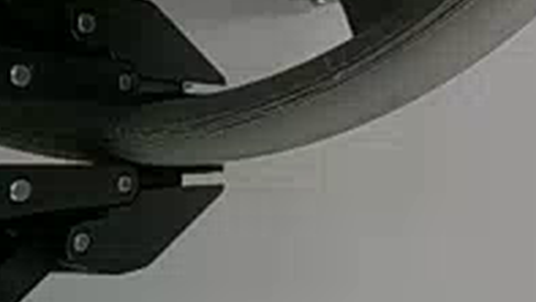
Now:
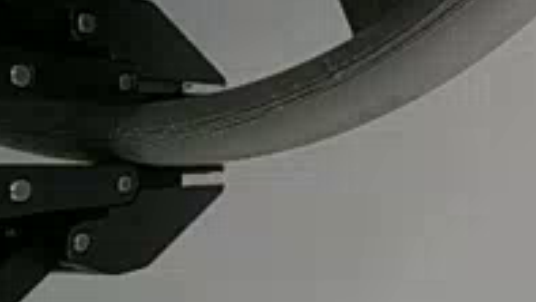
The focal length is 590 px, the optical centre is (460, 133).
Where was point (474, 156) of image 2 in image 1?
[439, 210]
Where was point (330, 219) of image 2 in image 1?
[331, 257]
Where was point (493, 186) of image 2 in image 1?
[453, 232]
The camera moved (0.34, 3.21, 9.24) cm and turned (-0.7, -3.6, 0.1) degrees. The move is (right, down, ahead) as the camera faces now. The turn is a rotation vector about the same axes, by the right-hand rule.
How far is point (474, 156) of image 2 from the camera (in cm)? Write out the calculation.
In image 1: (439, 210)
Lens distortion: small
With the camera's turn undone = (439, 210) rotated by (0.7, 3.6, -0.1) degrees = (476, 203)
Parallax in y = 203 - 156 = 47 px
Pixels from centre = 203 - 133 = 70 px
Depth = (focal length * move down - pixels from centre * move ahead) / parallax = (590 * 3.21 - 70 * 9.24) / 47 = (1893.9 - 646.8) / 47 = 1247.1 / 47 = 26.5 cm
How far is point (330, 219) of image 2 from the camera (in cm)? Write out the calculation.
In image 1: (331, 257)
Lens distortion: small
With the camera's turn undone = (331, 257) rotated by (0.7, 3.6, -0.1) degrees = (370, 248)
Parallax in x = 370 - 330 = 40 px
Pixels from centre = 370 - 460 = -90 px
Depth = (focal length * move right - pixels from centre * move ahead) / parallax = (590 * 0.34 - (-90) * 9.24) / 40 = (200.6 - (-831.6)) / 40 = 1032.2 / 40 = 25.8 cm
